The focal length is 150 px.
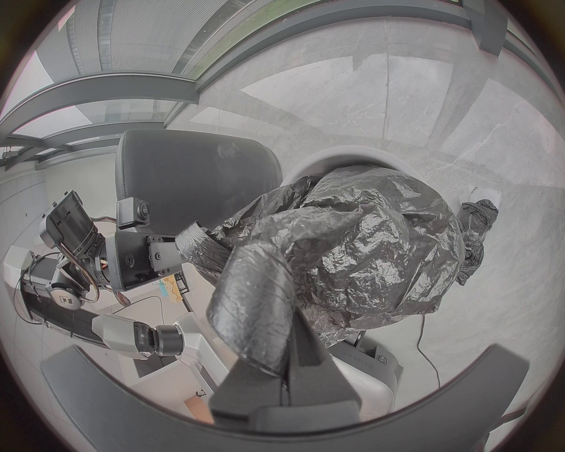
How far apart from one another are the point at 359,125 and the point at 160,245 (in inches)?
17.90

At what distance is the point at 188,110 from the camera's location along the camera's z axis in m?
0.986

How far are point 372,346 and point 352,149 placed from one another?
1.921 feet

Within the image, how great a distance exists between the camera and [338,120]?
0.343 m

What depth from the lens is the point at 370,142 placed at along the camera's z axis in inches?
12.19

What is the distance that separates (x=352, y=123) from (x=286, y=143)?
0.726 feet

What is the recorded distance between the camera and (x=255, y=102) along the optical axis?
505mm

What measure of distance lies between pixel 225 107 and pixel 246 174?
57.5 centimetres

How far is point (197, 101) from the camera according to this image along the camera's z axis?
83.4 cm

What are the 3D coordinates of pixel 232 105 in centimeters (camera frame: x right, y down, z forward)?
(-23.7, -58.5, 59.9)

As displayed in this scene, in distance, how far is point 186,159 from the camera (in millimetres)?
266

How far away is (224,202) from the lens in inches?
14.06

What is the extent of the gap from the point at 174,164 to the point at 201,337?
405 mm

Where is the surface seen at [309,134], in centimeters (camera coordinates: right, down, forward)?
(8.3, -27.4, 40.6)

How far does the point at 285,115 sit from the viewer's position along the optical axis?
439 millimetres

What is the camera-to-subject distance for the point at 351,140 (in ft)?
1.105

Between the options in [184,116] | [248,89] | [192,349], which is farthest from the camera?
[184,116]

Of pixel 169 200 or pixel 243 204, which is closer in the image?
pixel 169 200

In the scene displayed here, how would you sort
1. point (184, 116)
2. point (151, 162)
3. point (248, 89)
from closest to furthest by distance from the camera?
point (151, 162) → point (248, 89) → point (184, 116)

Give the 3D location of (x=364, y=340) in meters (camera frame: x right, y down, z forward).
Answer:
(0.287, 0.393, 0.411)

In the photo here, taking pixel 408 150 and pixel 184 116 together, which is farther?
pixel 184 116

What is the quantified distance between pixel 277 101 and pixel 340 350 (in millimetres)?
753
